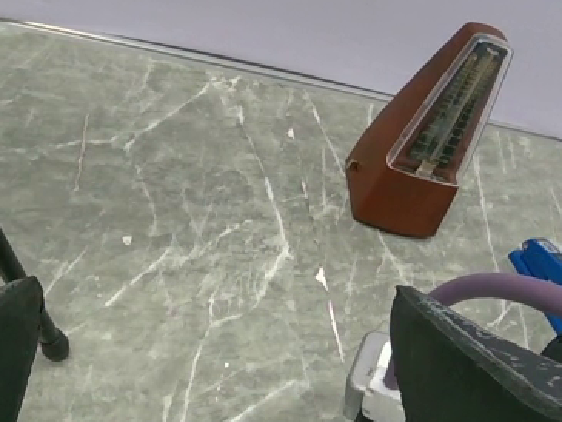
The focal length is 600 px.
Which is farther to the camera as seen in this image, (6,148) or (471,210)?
(471,210)

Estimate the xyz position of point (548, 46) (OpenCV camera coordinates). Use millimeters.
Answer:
(342, -210, 798)

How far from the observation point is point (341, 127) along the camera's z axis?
723 millimetres

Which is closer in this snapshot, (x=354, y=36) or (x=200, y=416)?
(x=200, y=416)

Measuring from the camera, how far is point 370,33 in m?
0.753

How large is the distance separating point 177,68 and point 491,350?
24.95 inches

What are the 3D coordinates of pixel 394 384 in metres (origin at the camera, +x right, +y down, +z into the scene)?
(0.048, 0.074, 0.261)

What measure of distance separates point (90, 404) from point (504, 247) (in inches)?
18.80

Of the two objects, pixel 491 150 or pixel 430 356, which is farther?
pixel 491 150

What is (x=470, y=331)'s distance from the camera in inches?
4.36

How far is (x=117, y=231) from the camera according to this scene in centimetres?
50.2

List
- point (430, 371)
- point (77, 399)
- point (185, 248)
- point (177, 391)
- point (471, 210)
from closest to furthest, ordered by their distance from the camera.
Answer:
point (430, 371) < point (77, 399) < point (177, 391) < point (185, 248) < point (471, 210)

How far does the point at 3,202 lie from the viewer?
48.0cm

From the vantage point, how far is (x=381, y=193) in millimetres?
596

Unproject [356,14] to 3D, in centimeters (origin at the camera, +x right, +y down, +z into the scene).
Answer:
(8.9, -23.4, 73.3)

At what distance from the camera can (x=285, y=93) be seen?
2.393ft

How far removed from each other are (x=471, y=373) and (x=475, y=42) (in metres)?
0.477

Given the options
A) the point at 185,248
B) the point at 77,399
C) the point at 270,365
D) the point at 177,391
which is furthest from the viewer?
the point at 185,248

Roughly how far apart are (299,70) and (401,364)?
0.678 metres

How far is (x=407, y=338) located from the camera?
0.133 meters

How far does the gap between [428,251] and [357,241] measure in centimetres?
8.1

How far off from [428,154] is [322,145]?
0.457 ft

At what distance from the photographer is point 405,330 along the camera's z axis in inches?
5.31
